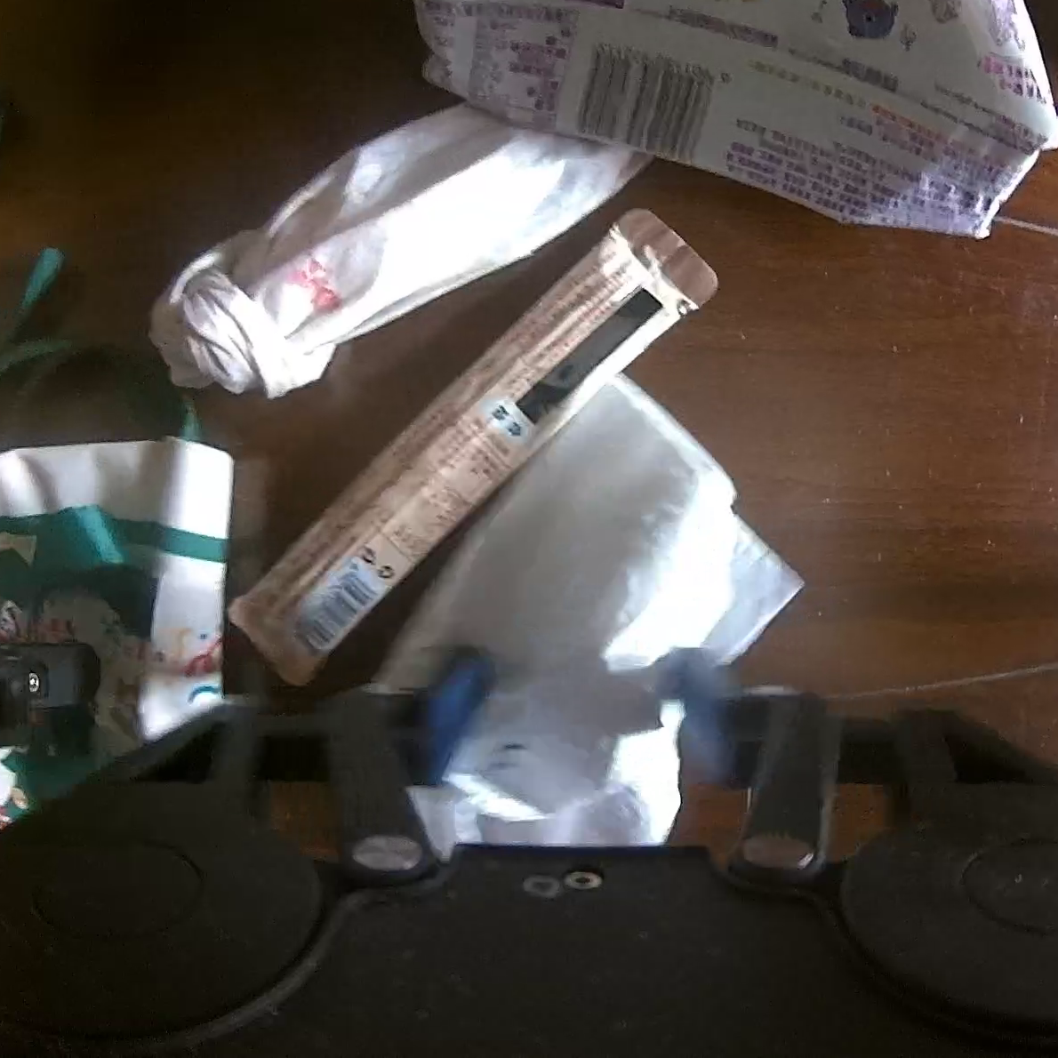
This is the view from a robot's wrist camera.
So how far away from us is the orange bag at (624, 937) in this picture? I can't find the orange bag in this picture.
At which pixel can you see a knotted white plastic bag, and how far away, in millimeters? (386, 258), 136 mm
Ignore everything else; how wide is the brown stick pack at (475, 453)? Probably around 27 mm.
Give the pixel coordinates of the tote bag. (66, 480)
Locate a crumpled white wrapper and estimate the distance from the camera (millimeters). (626, 524), 133 mm
